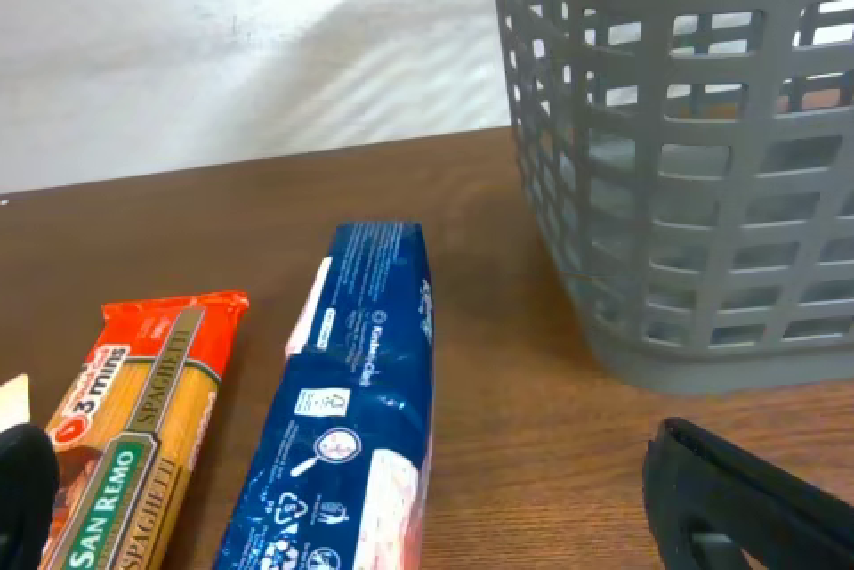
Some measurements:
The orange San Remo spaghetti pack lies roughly 23 cm from the fingertips.
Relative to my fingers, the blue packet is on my left.
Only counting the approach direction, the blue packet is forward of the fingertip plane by 11 cm.
